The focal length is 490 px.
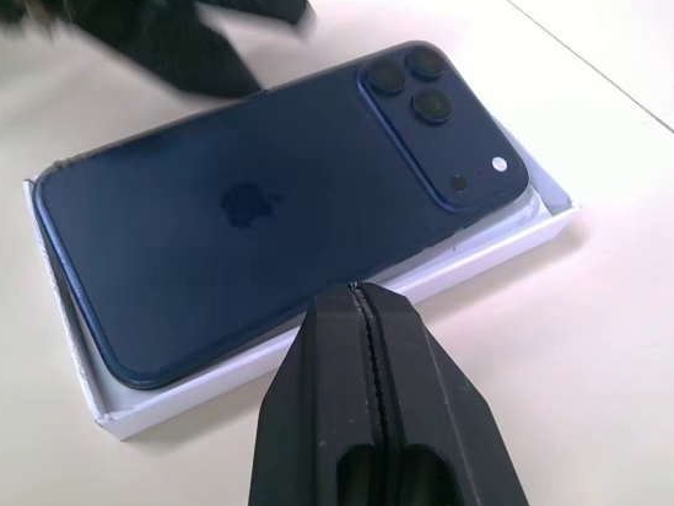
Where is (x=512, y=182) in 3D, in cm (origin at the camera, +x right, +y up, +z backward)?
(6.3, 2.5, -17.9)

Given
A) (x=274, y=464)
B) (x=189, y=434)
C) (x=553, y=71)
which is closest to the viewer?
(x=274, y=464)

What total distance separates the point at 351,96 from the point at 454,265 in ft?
0.243

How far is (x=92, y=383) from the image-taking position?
13.2cm

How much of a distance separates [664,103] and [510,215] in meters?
0.132

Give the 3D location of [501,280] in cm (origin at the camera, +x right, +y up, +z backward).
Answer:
(6.2, -1.1, -18.6)

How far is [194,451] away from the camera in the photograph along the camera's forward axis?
0.140 m

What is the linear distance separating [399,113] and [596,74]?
0.139m

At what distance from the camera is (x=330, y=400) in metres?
0.061

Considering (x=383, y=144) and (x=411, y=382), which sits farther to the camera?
(x=383, y=144)

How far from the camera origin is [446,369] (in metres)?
0.071

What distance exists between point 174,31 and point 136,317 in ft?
0.305

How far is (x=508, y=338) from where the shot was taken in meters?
0.174

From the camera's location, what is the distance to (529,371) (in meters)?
0.168

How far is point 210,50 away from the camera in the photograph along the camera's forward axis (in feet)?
0.550

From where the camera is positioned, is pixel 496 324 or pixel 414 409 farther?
pixel 496 324

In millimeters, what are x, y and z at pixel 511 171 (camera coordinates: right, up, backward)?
(64, 30, -181)

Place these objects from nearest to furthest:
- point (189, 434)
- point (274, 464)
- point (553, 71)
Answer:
point (274, 464) < point (189, 434) < point (553, 71)

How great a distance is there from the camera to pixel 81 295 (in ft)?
0.440

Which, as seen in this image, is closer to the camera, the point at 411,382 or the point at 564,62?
the point at 411,382

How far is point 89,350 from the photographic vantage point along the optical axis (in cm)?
13.8

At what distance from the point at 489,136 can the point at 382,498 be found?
0.511 feet

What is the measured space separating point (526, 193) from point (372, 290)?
0.421 ft
